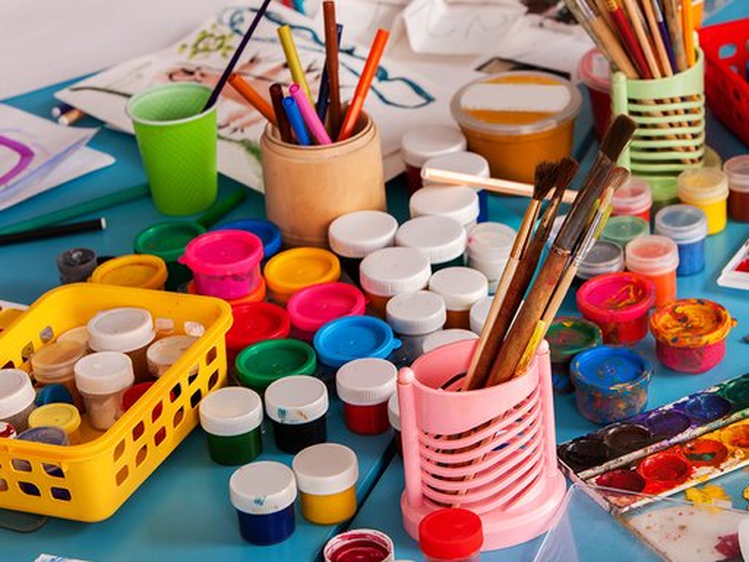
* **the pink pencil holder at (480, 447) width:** 0.09 m.
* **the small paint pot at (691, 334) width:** 0.04 m.
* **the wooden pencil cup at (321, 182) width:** 0.07 m.
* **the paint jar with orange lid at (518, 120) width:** 0.07 m.
